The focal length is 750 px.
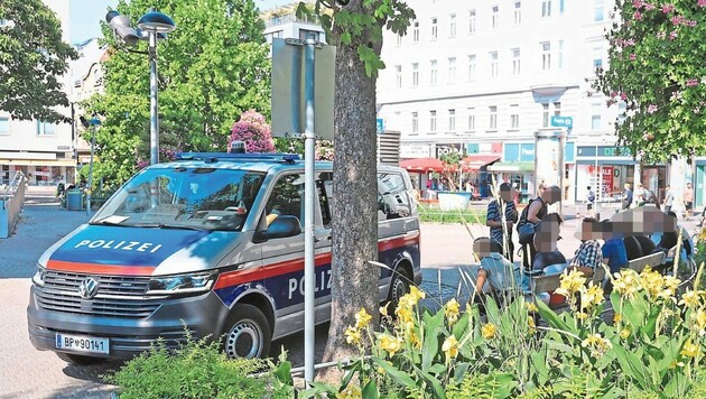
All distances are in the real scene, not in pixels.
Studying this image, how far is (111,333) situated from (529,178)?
148ft

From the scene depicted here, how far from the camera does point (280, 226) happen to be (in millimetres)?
6535

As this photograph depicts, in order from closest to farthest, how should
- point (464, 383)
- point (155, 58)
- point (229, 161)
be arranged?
point (464, 383)
point (229, 161)
point (155, 58)

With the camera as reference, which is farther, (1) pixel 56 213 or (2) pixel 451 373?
(1) pixel 56 213

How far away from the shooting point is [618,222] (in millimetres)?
7160

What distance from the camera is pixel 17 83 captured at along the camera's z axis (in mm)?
34906

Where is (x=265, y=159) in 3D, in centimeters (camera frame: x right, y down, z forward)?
(-89, -40, 761)

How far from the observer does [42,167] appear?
7650 centimetres

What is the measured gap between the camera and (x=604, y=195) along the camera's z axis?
45875 mm

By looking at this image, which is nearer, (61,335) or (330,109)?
(330,109)

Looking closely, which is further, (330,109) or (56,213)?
(56,213)

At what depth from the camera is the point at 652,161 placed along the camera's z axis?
977 centimetres

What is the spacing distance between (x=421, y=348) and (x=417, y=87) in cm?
5150

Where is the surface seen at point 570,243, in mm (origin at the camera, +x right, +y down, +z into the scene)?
(6023, 1223, 20688)

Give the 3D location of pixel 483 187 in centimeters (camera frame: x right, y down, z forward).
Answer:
(896, -81, 5141)

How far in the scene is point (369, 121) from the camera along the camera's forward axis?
494cm

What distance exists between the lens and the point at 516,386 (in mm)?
3299

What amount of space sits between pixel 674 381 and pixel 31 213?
3250 centimetres

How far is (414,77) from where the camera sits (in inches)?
2151

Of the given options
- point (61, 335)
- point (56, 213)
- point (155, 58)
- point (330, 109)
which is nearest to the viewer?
point (330, 109)

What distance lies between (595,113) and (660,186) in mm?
5643

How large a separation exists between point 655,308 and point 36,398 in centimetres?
472

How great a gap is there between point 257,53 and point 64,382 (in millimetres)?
29949
